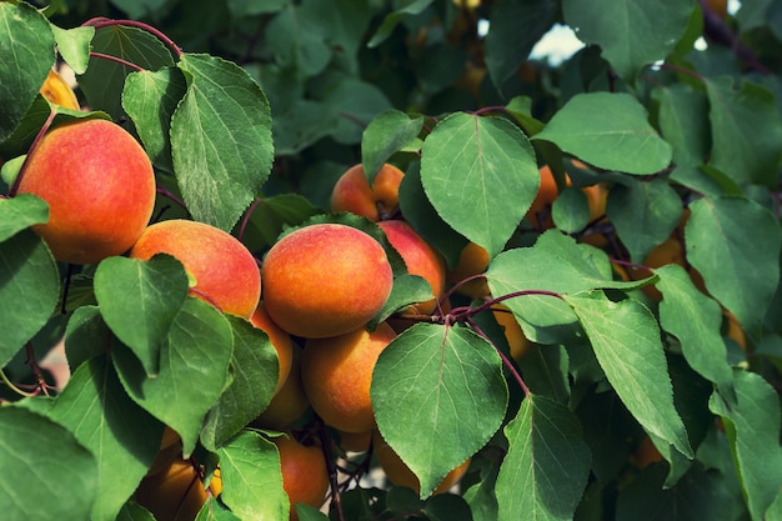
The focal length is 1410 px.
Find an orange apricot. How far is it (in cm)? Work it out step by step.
Position in the image: (325, 280)
Endpoints: (264, 294), (390, 266)
Size in the image = sqrt((390 - 264)^2 + (294 - 266)^2) = 129 px
Physical size ≈ 4.8 cm
Distance = focal length * physical size / size in the image = 1410 * 4.8 / 129 = 52.5 cm
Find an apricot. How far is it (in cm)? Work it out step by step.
Position in the image: (90, 189)
Endpoints: (79, 120), (100, 260)
Size in the image = sqrt((100 - 79)^2 + (260 - 120)^2) = 142 px
Physical size ≈ 4.8 cm
Distance = focal length * physical size / size in the image = 1410 * 4.8 / 142 = 47.7 cm
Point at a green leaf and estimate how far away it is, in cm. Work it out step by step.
Position in the image: (220, 140)
Endpoints: (217, 58), (222, 229)
Size in the image = sqrt((222 - 217)^2 + (229 - 58)^2) = 171 px
Physical size ≈ 6.4 cm
Distance = focal length * physical size / size in the image = 1410 * 6.4 / 171 = 52.8 cm
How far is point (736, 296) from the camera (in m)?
0.641
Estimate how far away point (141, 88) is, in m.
0.523
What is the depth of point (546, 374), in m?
0.575
